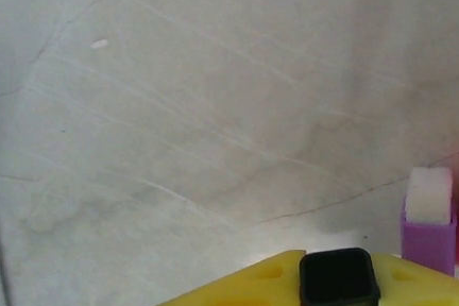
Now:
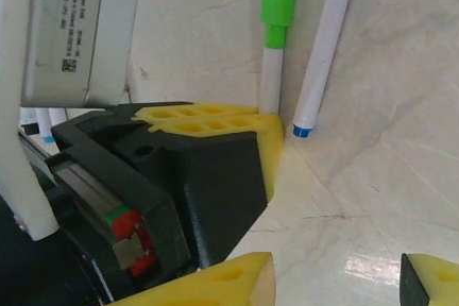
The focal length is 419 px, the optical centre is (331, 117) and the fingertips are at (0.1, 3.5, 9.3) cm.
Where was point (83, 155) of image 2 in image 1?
out of view
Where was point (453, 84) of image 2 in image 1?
[142, 278]
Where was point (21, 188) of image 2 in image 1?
out of view
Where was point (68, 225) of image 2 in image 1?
out of view
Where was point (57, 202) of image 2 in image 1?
out of view
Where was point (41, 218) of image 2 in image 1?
out of view
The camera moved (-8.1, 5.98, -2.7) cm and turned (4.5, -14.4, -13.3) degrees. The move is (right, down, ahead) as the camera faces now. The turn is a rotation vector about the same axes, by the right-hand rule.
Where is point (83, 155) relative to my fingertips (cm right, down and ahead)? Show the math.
Match in image 1: out of view, so can't triangulate
Depth by eye: about 13.0 cm
Right of the camera = (x - centre x) * depth / focal length = (83 - 331) * 13.0 / 419 = -7.7 cm
Down from the camera = (y - centre y) * depth / focal length = (155 - 117) * 13.0 / 419 = 1.2 cm
Offset = (right, down, depth) - fingertips = (-7.7, 1.2, 13.0) - (0.1, 3.5, 9.3) = (-7.8, -2.3, 3.7) cm
Is that point where the fingertips would close? no
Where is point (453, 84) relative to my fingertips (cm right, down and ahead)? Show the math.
Match in image 1: (142, 278)
Lens distortion: small
Without the rotation = (142, 278) rotated by (-4.5, 14.4, 13.3) degrees = (221, 267)
Shift in x = 221 - 453 = -232 px
Pixels from centre = 221 - 331 = -110 px
Depth = (focal length * move right - pixels from centre * move ahead) / shift = (419 * (-8.1) - (-110) * (-2.7)) / (-232) = (-3393.9 - 297) / (-232) = -3690.9 / (-232) = 15.9 cm
Right of the camera = (x - centre x) * depth / focal length = (453 - 331) * 15.9 / 419 = 4.6 cm
Down from the camera = (y - centre y) * depth / focal length = (84 - 117) * 15.9 / 419 = -1.3 cm
Offset = (right, down, depth) - fingertips = (4.6, -1.3, 15.9) - (0.1, 3.5, 9.3) = (4.5, -4.8, 6.6) cm
Is that point where the fingertips would close? no
